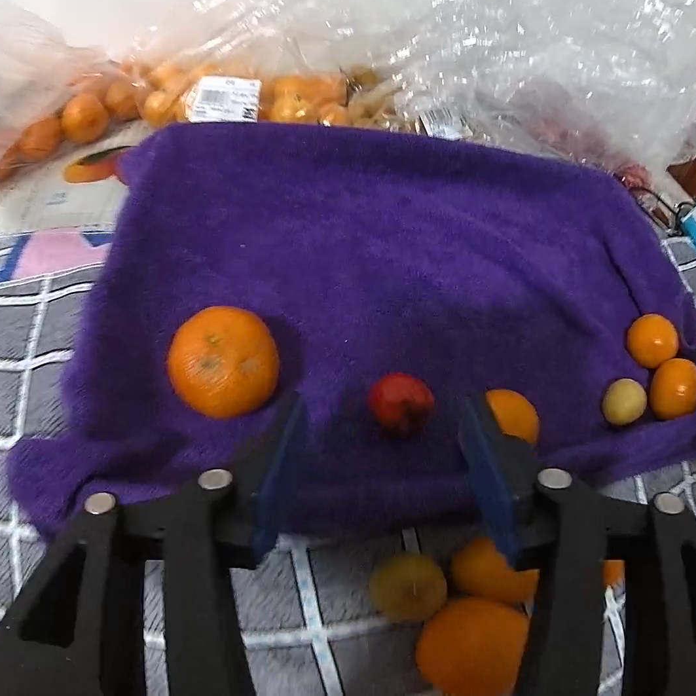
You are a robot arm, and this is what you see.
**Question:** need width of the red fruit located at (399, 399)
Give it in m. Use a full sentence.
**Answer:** Measured across, the red fruit located at (399, 399) comes to 0.024 metres.

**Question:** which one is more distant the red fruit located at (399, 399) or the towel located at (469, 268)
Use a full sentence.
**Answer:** From the camera's viewpoint, the farther of the red fruit located at (399, 399) and the towel located at (469, 268) is the towel.

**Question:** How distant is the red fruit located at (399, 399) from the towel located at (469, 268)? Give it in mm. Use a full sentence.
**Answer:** The actual distance between the towel located at (469, 268) and the red fruit located at (399, 399) is close to 104 millimetres.

